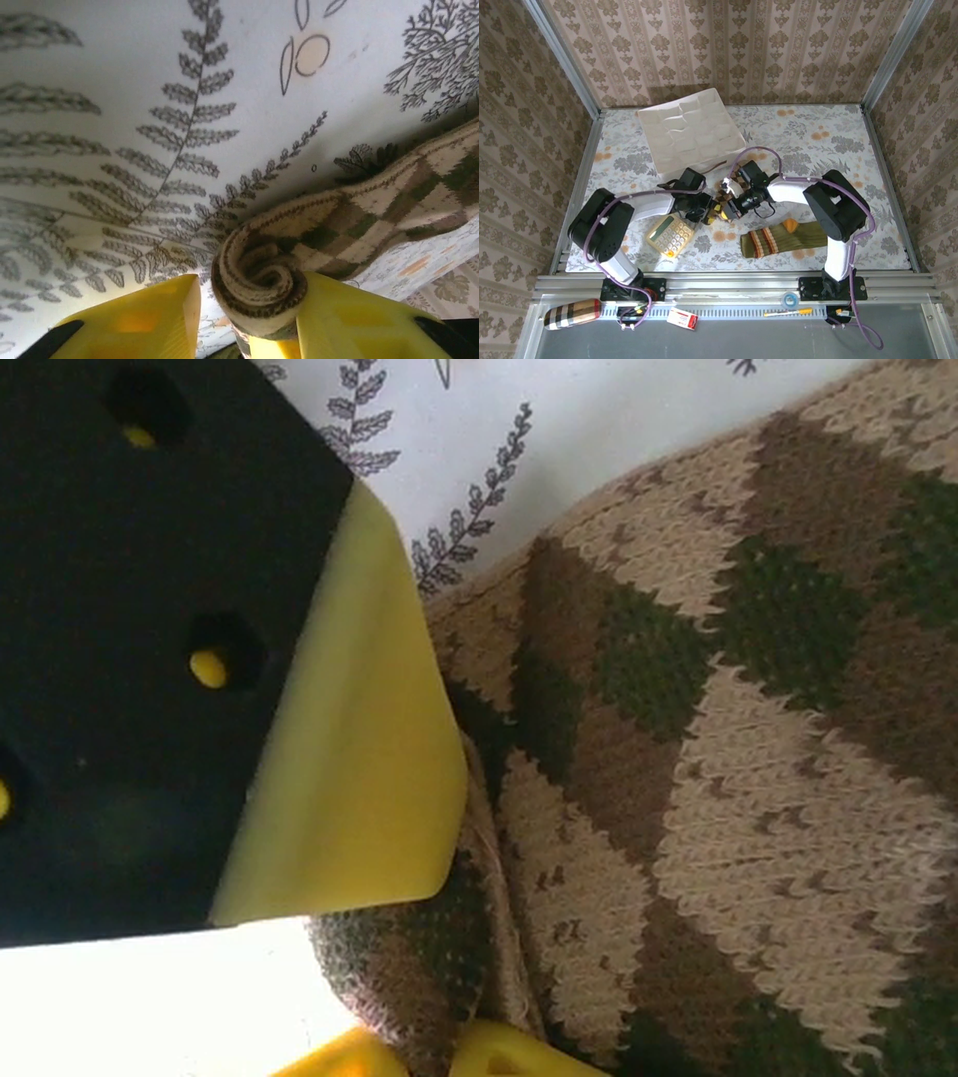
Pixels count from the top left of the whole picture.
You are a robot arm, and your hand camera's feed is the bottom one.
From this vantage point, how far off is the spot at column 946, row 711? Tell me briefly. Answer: Looks like 6.8 cm.
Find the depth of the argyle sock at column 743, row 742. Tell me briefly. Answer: Roughly 7.7 cm.
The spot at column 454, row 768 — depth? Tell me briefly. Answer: Somewhere near 8.4 cm.
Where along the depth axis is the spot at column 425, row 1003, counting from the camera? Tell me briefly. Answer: 8.4 cm.
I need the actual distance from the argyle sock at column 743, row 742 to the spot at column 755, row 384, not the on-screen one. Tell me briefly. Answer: Around 4.1 cm, point to point.
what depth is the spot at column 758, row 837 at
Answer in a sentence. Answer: That's 7.5 cm.
